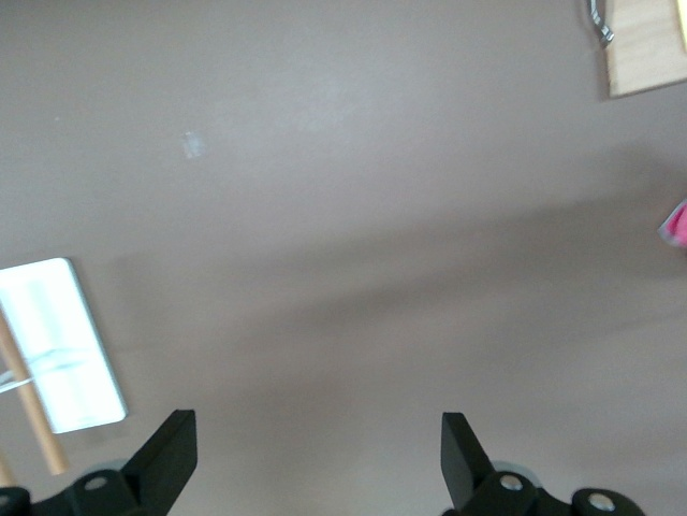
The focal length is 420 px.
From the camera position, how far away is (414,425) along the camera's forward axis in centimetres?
60.7

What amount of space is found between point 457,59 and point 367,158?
0.158m

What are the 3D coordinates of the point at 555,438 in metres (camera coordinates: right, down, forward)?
(0.312, 0.262, 0.616)

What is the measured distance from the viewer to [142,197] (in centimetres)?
52.7

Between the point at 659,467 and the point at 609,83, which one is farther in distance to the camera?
the point at 659,467

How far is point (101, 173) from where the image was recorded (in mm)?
519

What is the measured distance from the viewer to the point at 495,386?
59.5 cm

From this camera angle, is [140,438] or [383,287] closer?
[383,287]

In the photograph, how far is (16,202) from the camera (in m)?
0.525

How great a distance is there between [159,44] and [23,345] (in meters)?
0.440

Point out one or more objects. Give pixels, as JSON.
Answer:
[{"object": "cloth", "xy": [676, 223]}]

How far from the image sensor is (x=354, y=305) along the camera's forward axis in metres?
0.564

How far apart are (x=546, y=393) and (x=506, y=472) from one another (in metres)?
0.565

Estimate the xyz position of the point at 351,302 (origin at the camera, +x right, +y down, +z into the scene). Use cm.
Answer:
(0.6, 5.4, 56.3)

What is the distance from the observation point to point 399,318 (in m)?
0.569

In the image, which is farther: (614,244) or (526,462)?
(526,462)

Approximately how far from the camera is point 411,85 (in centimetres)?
50.3

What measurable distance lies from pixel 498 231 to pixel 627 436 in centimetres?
38.1
